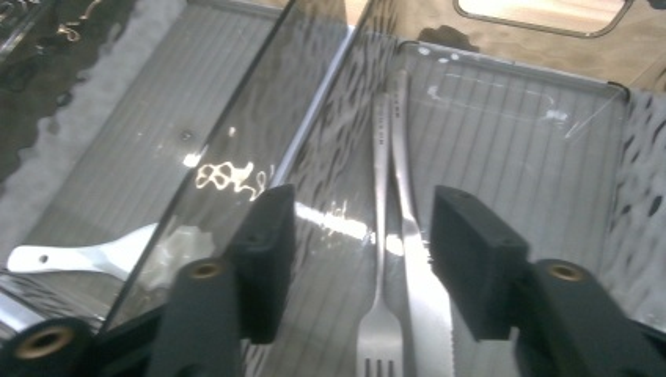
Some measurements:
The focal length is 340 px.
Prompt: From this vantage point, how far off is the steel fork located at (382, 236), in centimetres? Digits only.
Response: 19.8

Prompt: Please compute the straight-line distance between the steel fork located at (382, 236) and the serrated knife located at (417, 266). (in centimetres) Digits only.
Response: 2.5

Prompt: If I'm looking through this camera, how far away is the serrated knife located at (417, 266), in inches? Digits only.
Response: 7.4

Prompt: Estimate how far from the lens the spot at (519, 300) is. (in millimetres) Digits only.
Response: 69

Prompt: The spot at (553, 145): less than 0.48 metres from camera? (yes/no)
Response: yes

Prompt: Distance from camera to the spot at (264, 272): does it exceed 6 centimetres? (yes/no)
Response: yes

